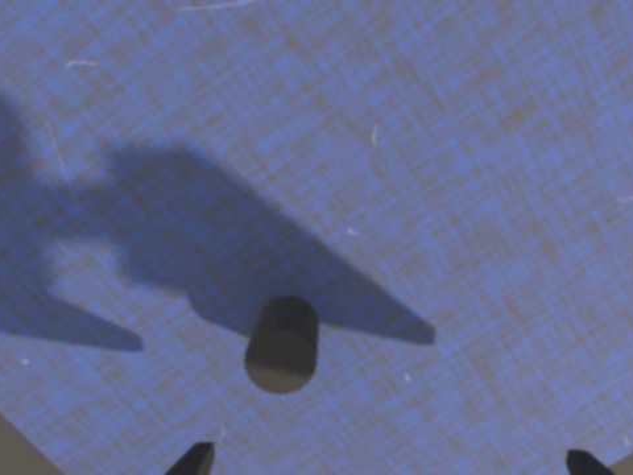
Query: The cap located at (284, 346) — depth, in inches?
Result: about 4.9 inches
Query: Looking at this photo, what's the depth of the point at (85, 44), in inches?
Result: about 5.1 inches
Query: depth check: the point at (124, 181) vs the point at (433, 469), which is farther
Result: the point at (433, 469)
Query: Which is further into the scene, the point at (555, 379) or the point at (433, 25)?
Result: the point at (555, 379)
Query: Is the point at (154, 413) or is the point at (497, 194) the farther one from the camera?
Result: the point at (154, 413)
